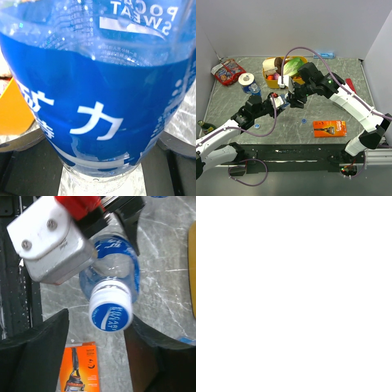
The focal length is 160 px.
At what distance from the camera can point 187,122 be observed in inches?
10.58

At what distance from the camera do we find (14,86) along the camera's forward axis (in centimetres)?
29.1

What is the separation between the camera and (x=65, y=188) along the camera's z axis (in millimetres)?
306

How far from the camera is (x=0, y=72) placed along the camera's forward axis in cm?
30.6

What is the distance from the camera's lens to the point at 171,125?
10.88 inches

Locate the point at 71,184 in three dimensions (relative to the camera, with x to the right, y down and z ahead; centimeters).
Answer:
(-5.0, 16.4, 30.4)

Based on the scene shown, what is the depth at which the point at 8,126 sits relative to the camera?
32.4 centimetres

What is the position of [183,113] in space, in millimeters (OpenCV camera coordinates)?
(154, 28, 277)

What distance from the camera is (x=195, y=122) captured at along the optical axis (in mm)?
265

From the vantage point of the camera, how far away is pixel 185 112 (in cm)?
27.5

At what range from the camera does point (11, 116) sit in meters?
0.315
